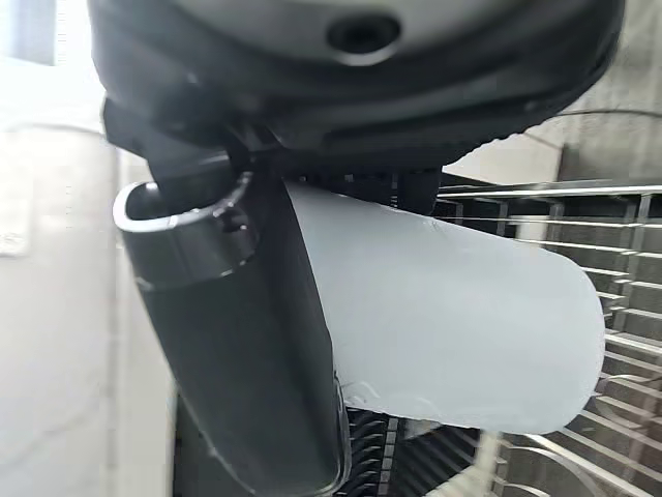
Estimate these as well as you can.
Looking through the camera, pixel (286, 417) is about 7.6 centimetres away.
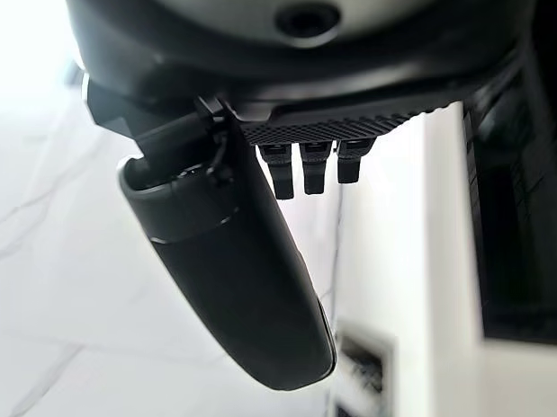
Looking through the camera, pixel (284, 190) is about 15.4 centimetres away.
